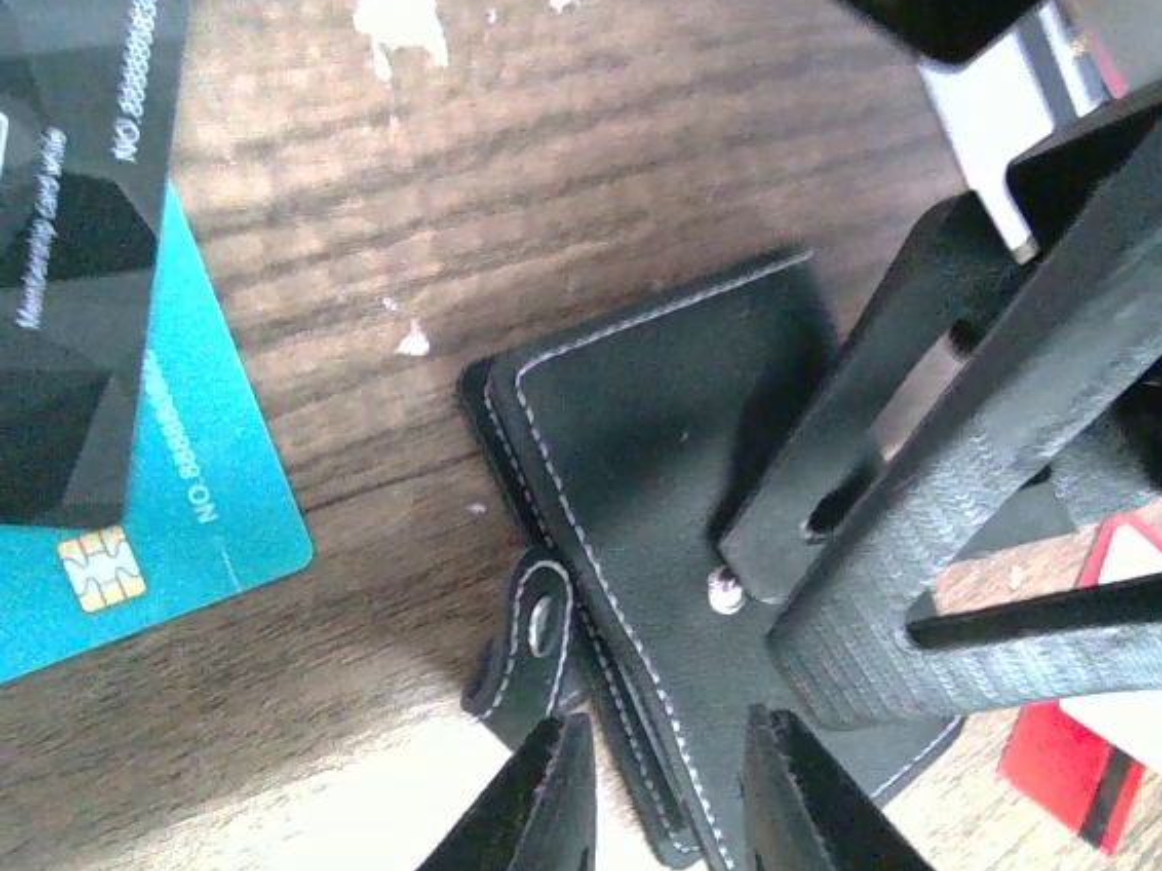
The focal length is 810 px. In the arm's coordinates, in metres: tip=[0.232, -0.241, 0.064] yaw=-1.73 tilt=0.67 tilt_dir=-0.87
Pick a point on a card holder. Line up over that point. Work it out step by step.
Card holder: at (660, 502)
Where the gripper would land: (558, 696)
Gap right in the image ≈ 0.017 m
Gap up in the image ≈ 0.031 m
Image right, in the arm's axes = (cos(yaw), sin(yaw)) = (cos(-1.73), sin(-1.73)) = (-0.159, -0.987)
Image up, in the arm's axes = (-sin(yaw), cos(yaw)) = (0.987, -0.159)
Move = gap right · image right + gap up · image up = 0.017 · (-0.159, -0.987) + 0.031 · (0.987, -0.159) = (0.028, -0.022) m
Goal = tip + move = (0.232, -0.241) + (0.028, -0.022) = (0.260, -0.263) m
Distance to move = √(0.028² + (-0.022)²) = 0.036 m
Already lined up (within 0.02 m)? 0.036 ≥ 0.02, so no
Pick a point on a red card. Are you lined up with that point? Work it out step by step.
Red card: at (1078, 761)
Where the gripper would land: (558, 696)
Gap right in the image ≈ 0.152 m
Gap up in the image ≈ -0.038 m
Image right, in the arm's axes = (cos(yaw), sin(yaw)) = (cos(-1.73), sin(-1.73)) = (-0.159, -0.987)
Image up, in the arm's axes = (-sin(yaw), cos(yaw)) = (0.987, -0.159)
Move = gap right · image right + gap up · image up = 0.152 · (-0.159, -0.987) + (-0.038) · (0.987, -0.159) = (-0.062, -0.144) m
Goal = tip + move = (0.232, -0.241) + (-0.062, -0.144) = (0.170, -0.385) m
Distance to move = √((-0.062)² + (-0.144)²) = 0.157 m
Lined up (within 0.02 m)? 0.157 ≥ 0.02, so no
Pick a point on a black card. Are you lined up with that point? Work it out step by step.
Black card: at (70, 233)
Where the gripper would land: (558, 696)
Gap right in the image ≈ -0.070 m
Gap up in the image ≈ 0.071 m
Image right, in the arm's axes = (cos(yaw), sin(yaw)) = (cos(-1.73), sin(-1.73)) = (-0.159, -0.987)
Image up, in the arm's axes = (-sin(yaw), cos(yaw)) = (0.987, -0.159)
Move = gap right · image right + gap up · image up = -0.070 · (-0.159, -0.987) + 0.071 · (0.987, -0.159) = (0.081, 0.058) m
Goal = tip + move = (0.232, -0.241) + (0.081, 0.058) = (0.313, -0.183) m
Distance to move = √(0.081² + 0.058²) = 0.100 m
Lined up (within 0.02 m)? 0.100 ≥ 0.02, so no
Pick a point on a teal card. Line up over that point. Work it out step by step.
Teal card: at (183, 479)
Where the gripper would land: (558, 696)
Gap right in the image ≈ -0.055 m
Gap up in the image ≈ 0.035 m
Image right, in the arm's axes = (cos(yaw), sin(yaw)) = (cos(-1.73), sin(-1.73)) = (-0.159, -0.987)
Image up, in the arm's axes = (-sin(yaw), cos(yaw)) = (0.987, -0.159)
Move = gap right · image right + gap up · image up = -0.055 · (-0.159, -0.987) + 0.035 · (0.987, -0.159) = (0.043, 0.049) m
Goal = tip + move = (0.232, -0.241) + (0.043, 0.049) = (0.275, -0.192) m
Distance to move = √(0.043² + 0.049²) = 0.065 m
Already lined up (within 0.02 m)? 0.065 ≥ 0.02, so no
